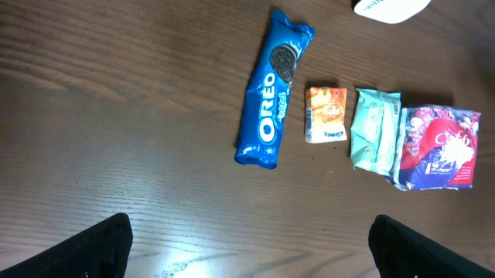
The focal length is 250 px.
Operator: Where is the blue Oreo pack at <289, 38> relative to the mint-green packet at <373, 128> in the image, left or right? Format: JSON
Robot: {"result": "left"}
Operator: is the mint-green packet at <373, 128> less than 3 centimetres across
Format: JSON
Robot: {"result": false}
Operator: Would the orange packet at <326, 99> be too wide for fingers opened to 10 centimetres? Format: JSON
Robot: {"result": false}
Operator: From the orange packet at <326, 99> to the mint-green packet at <373, 128>: what is the 3D move in camera-relative left/right, up/down and forward/back? Give it in cm. Positive means right and down and forward. Format: JSON
Robot: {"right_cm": 7.8, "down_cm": 3.7, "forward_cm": 3.0}
